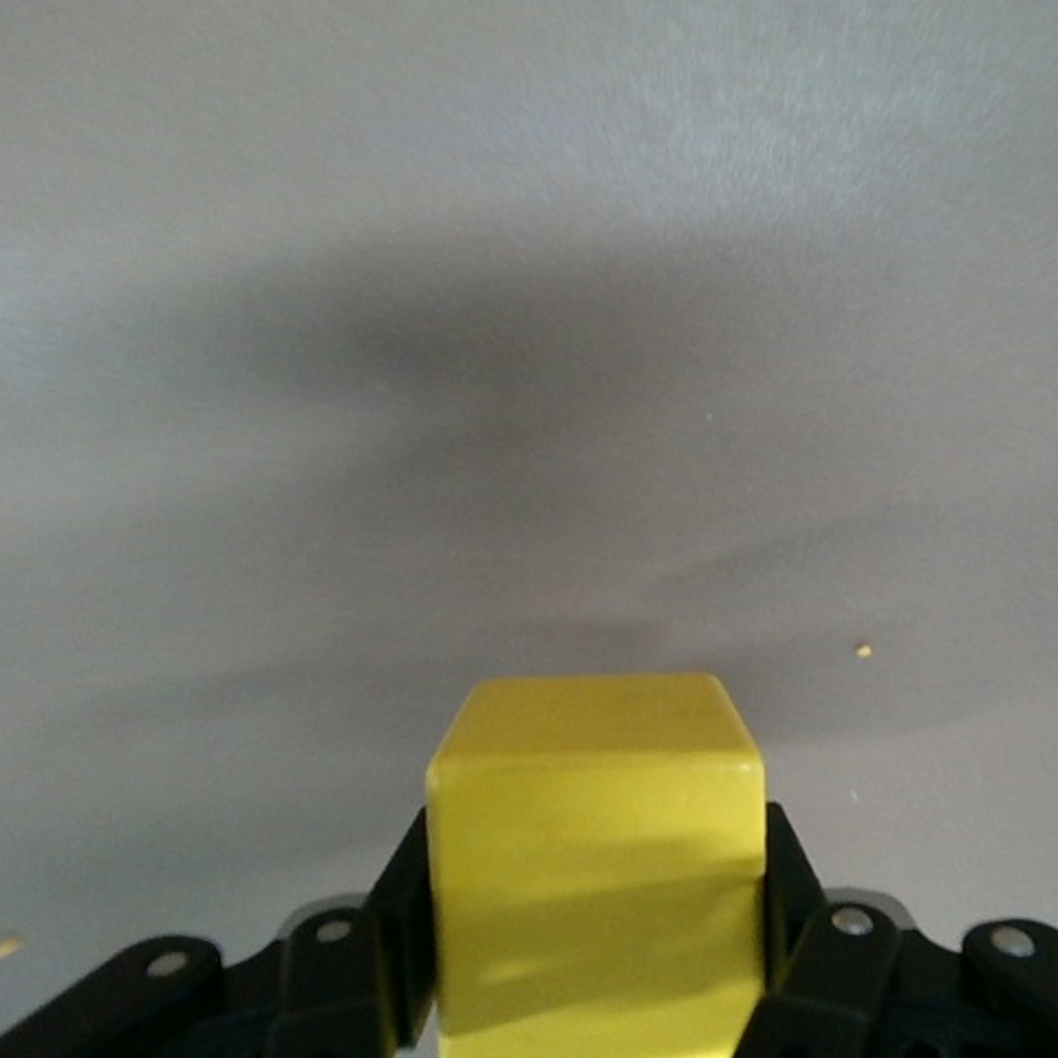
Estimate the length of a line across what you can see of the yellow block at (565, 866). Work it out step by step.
Physical size ≈ 5.0 cm
Endpoints: (430, 866), (763, 866)
Size in pixels = 763 - 430 = 333 px
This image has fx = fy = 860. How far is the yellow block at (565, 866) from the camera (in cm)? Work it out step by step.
Depth = focal length · physical size / size in pixels = 860 · 5.0 / 333 = 12.9 cm
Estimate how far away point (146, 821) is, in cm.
22.4
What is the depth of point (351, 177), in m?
0.173
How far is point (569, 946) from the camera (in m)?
0.127
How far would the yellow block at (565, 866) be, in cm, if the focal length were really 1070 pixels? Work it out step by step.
Depth = focal length · physical size / size in pixels = 1070 · 5.0 / 333 = 16.1 cm
